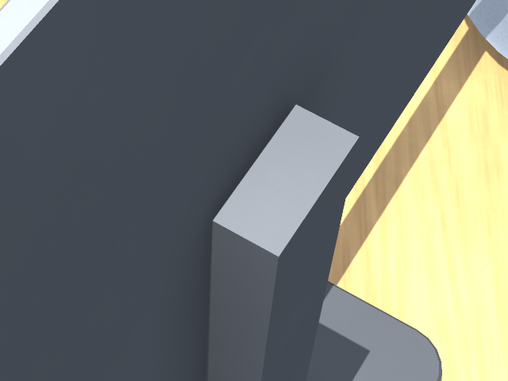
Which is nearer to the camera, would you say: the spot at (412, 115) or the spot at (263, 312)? the spot at (263, 312)
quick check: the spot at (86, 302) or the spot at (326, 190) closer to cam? the spot at (86, 302)
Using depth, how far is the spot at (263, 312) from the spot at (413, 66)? approximately 21.9 cm
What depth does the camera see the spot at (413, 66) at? approximately 62.9 cm
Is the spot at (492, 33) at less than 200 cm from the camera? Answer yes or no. yes
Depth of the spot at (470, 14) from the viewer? approximately 79.8 cm
